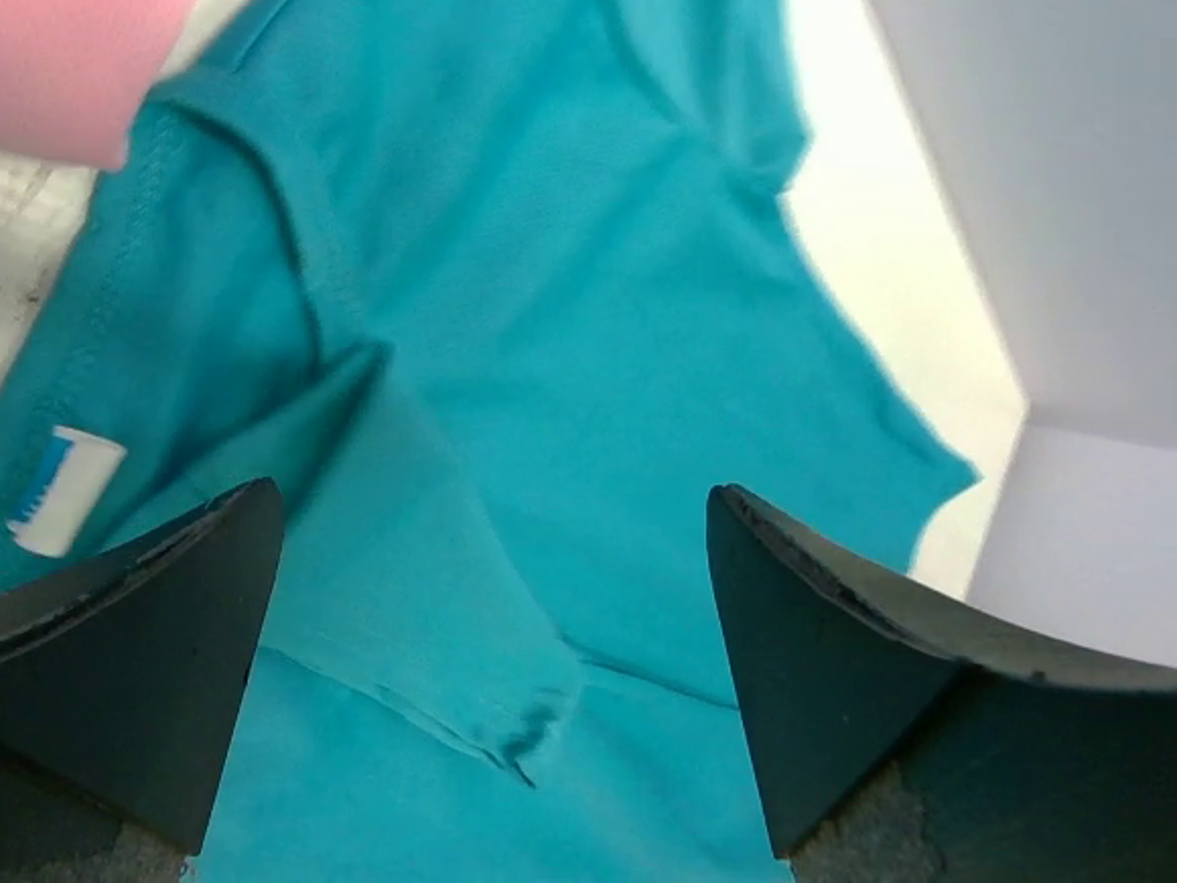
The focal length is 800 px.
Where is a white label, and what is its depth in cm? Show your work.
Pixel: (65, 488)
Edges: (33, 553), (92, 435)
Size in the image = sqrt((92 - 33)^2 + (553 - 435)^2) = 132 px
Real size ≈ 2.8 cm
Distance = focal length * real size / size in the image = 800 * 2.8 / 132 = 17.0 cm
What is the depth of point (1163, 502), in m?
0.728
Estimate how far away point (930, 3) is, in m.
0.355
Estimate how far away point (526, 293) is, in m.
0.259
